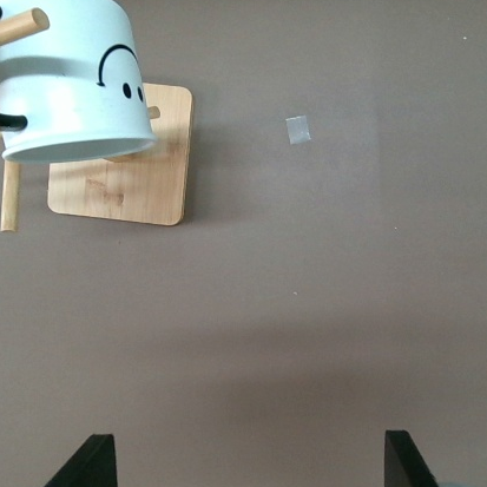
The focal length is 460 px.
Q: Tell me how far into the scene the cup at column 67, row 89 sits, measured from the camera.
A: Around 10.1 inches.
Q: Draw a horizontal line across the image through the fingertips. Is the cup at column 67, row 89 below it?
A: No.
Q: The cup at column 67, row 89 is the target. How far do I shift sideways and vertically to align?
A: 4.4 inches to the left, 6.1 inches up.
